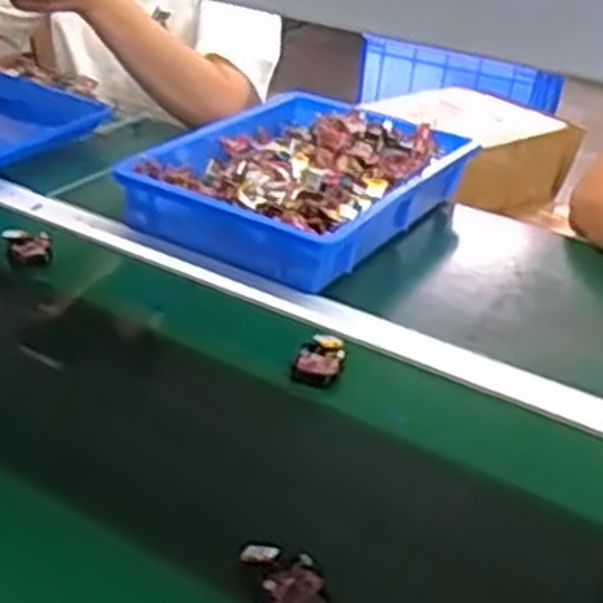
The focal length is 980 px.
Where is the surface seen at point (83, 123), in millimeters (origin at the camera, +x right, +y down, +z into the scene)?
(-247, -202, 1083)

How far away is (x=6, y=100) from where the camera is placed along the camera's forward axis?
119.4 cm

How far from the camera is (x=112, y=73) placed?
1.27 m

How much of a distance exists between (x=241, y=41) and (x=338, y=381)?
22.44 inches

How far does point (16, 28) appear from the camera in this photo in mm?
1286

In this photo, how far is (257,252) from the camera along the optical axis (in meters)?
0.87

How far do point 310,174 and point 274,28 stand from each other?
30.4 centimetres

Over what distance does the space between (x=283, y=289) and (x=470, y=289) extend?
169 millimetres

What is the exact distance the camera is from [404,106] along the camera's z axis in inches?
106.50

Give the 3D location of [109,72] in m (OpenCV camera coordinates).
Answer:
(-0.254, -0.304, 1.269)

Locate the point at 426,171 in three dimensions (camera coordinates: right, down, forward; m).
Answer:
(0.119, -0.129, 0.993)

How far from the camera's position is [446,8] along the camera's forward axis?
0.28m

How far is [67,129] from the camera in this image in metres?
1.07

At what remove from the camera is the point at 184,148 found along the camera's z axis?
1.02m

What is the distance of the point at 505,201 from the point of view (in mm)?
2485

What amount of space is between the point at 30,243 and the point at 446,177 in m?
0.43
